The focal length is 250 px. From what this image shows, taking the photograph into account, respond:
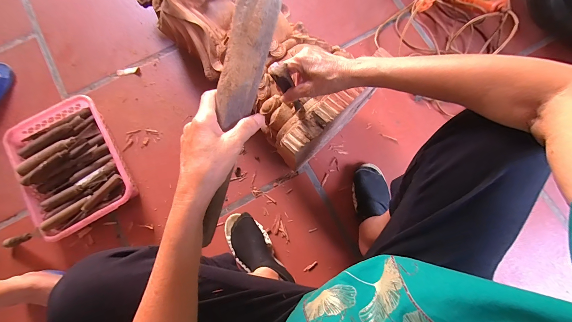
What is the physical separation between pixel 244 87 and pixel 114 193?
53.8 cm

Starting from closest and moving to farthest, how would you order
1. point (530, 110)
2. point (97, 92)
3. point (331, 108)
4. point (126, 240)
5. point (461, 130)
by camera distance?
point (530, 110) → point (461, 130) → point (331, 108) → point (126, 240) → point (97, 92)

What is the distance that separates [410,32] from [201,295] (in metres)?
0.841

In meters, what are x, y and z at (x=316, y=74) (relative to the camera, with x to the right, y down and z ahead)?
(0.044, -0.125, 0.368)

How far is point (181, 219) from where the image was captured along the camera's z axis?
0.262 meters

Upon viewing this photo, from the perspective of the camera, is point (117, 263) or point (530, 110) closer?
point (530, 110)

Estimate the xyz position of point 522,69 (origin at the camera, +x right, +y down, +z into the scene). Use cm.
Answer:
(23.2, -8.9, 24.9)

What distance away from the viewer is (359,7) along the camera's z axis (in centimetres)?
79.6

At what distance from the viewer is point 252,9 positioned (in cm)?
30.2

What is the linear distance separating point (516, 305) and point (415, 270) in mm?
89

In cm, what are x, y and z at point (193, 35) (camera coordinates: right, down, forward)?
(-22.5, -30.5, 62.1)

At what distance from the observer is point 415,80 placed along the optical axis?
0.313m

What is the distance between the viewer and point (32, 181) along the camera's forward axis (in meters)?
0.619

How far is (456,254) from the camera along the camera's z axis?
352 millimetres

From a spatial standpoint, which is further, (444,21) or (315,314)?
(444,21)

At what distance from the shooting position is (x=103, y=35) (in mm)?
787

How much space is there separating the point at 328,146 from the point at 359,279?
17.41 inches

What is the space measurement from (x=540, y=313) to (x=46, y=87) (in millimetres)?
1123

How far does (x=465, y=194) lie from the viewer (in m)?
0.317

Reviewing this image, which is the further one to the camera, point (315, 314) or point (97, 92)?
point (97, 92)

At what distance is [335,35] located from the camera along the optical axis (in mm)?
785

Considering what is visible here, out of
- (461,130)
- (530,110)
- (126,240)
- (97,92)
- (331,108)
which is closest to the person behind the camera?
(530,110)

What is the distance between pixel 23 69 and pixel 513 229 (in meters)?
1.219
